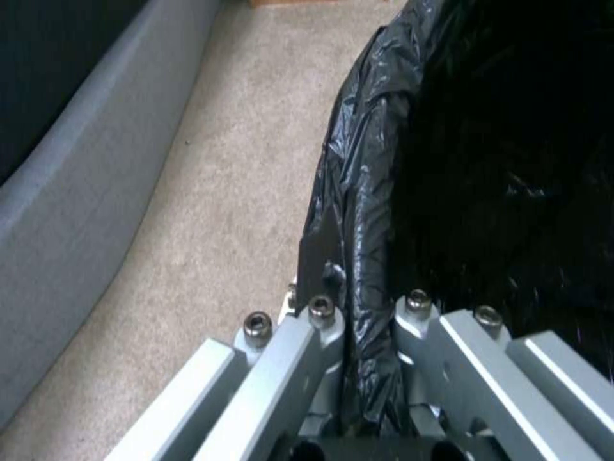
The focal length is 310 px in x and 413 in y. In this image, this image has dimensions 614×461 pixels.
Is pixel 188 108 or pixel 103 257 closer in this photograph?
pixel 103 257

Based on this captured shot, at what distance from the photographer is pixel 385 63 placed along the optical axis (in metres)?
0.133

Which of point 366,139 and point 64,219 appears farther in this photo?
point 64,219

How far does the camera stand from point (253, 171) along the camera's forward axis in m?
0.581

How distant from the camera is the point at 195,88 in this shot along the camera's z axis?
0.728 meters

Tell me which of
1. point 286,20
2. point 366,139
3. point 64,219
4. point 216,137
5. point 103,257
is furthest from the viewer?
point 286,20

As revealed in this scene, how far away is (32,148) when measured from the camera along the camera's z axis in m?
0.395

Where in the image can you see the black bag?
(358, 211)

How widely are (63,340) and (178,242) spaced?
19.2 centimetres

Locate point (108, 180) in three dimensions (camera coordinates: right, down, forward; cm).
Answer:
(-30.8, -6.3, 48.2)

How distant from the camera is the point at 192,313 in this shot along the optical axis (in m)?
0.464

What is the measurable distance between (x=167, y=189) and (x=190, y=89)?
22.4cm

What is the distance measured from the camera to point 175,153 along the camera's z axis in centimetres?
63.5

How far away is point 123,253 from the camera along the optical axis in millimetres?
531

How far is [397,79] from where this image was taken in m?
0.130

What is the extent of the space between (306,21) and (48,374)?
29.60 inches

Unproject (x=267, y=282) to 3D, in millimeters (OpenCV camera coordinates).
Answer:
(-60, 54, 472)

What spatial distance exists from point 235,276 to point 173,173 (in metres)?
0.239
